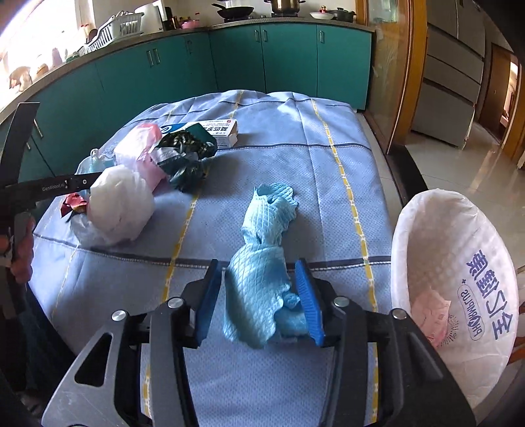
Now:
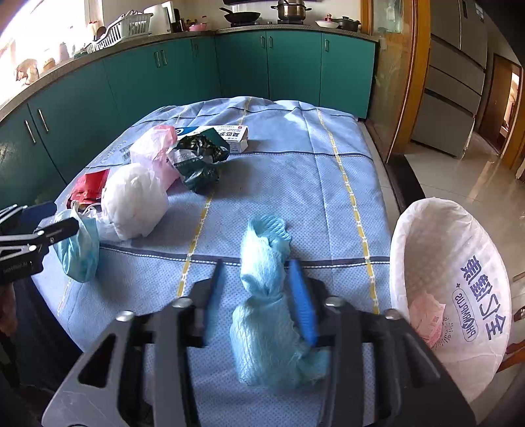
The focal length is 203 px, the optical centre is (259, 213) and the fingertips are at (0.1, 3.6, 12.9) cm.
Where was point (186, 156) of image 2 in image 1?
[168, 154]
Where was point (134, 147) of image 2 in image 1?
[118, 148]
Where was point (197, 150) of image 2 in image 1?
[179, 147]
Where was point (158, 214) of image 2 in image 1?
[145, 217]
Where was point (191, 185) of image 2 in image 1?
[175, 184]
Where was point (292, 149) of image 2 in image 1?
[285, 141]
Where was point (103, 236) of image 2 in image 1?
[90, 242]
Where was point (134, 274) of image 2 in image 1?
[120, 280]
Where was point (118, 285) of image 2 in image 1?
[105, 291]
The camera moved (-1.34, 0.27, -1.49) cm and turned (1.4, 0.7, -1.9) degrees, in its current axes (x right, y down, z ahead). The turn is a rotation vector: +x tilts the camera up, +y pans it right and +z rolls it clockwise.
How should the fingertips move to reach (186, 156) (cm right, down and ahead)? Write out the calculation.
In image 1: (168, 154)
Lens distortion: too large to triangulate
Estimated depth ≈ 19.1 cm
Right of the camera ≈ -7.5 cm
Down from the camera ≈ -5.8 cm
Offset = (right, down, depth) - fingertips = (-7.5, -5.8, 19.1) - (0.1, 3.6, 12.9) = (-7.6, -9.4, 6.2) cm
If I closed now, would that point be between the fingertips? no
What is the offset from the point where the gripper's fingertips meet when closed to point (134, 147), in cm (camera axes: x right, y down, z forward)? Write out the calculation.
In image 1: (118, 148)
Lens distortion: too large to triangulate
Estimated depth ≈ 20.4 cm
Right of the camera ≈ -15.4 cm
Down from the camera ≈ -8.1 cm
Offset = (right, down, depth) - fingertips = (-15.4, -8.1, 20.4) - (0.1, 3.6, 12.9) = (-15.5, -11.7, 7.5) cm
If I closed now, would that point be between the fingertips? no
